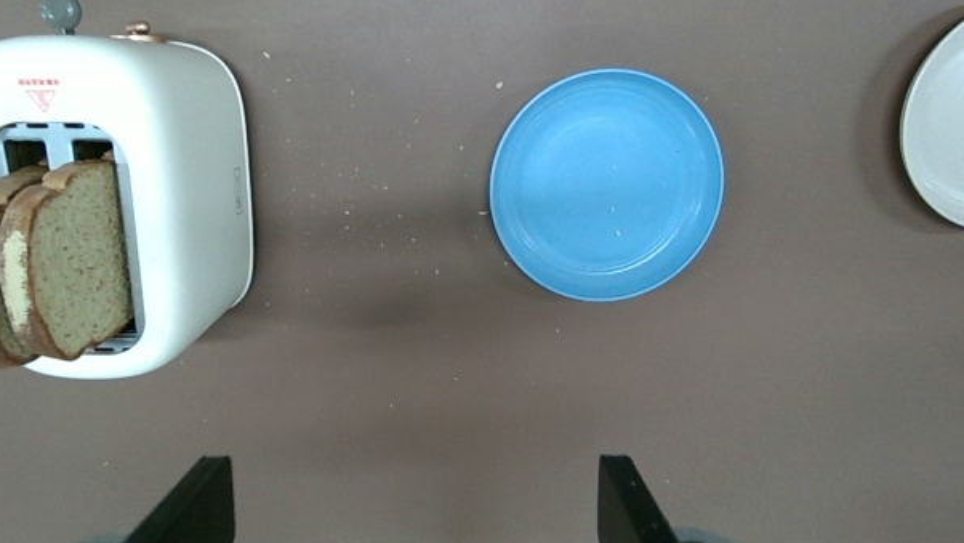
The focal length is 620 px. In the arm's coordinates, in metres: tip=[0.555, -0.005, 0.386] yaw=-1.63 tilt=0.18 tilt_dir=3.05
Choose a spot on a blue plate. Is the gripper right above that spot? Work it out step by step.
Blue plate: at (606, 172)
Spot straight below the gripper: (447, 186)
Offset right in the picture ≈ 0.139 m
Offset up in the picture ≈ 0.011 m
Picture right, in the arm's axes = (cos(yaw), sin(yaw)) = (cos(-1.63), sin(-1.63)) = (-0.059, -0.998)
Picture up, in the arm's axes = (-sin(yaw), cos(yaw)) = (0.998, -0.059)
Move = offset right × picture right + offset up × picture up = 0.139 × (-0.059, -0.998) + 0.011 × (0.998, -0.059) = (0.003, -0.139) m
Goal = tip + move = (0.555, -0.005) + (0.003, -0.139) = (0.558, -0.144) m
Length of the move = √(0.003² + (-0.139)²) = 0.139 m
Lined up (within 0.02 m)? 0.139 ≥ 0.02, so no
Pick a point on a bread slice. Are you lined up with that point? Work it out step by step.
Bread slice: at (64, 284)
Spot straight below the gripper: (447, 186)
Offset right in the picture ≈ -0.212 m
Offset up in the picture ≈ -0.012 m
Picture right, in the arm's axes = (cos(yaw), sin(yaw)) = (cos(-1.63), sin(-1.63)) = (-0.059, -0.998)
Picture up, in the arm's axes = (-sin(yaw), cos(yaw)) = (0.998, -0.059)
Move = offset right × picture right + offset up × picture up = -0.212 × (-0.059, -0.998) + (-0.012) × (0.998, -0.059) = (0.001, 0.212) m
Goal = tip + move = (0.555, -0.005) + (0.001, 0.212) = (0.556, 0.207) m
Length of the move = √(0.001² + 0.212²) = 0.212 m
Lined up (within 0.02 m)? 0.212 ≥ 0.02, so no
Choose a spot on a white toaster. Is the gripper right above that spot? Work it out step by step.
White toaster: at (154, 100)
Spot straight below the gripper: (447, 186)
Offset right in the picture ≈ -0.176 m
Offset up in the picture ≈ 0.086 m
Picture right, in the arm's axes = (cos(yaw), sin(yaw)) = (cos(-1.63), sin(-1.63)) = (-0.059, -0.998)
Picture up, in the arm's axes = (-sin(yaw), cos(yaw)) = (0.998, -0.059)
Move = offset right × picture right + offset up × picture up = -0.176 × (-0.059, -0.998) + 0.086 × (0.998, -0.059) = (0.096, 0.171) m
Goal = tip + move = (0.555, -0.005) + (0.096, 0.171) = (0.651, 0.166) m
Length of the move = √(0.096² + 0.171²) = 0.196 m
Lined up (within 0.02 m)? 0.196 ≥ 0.02, so no
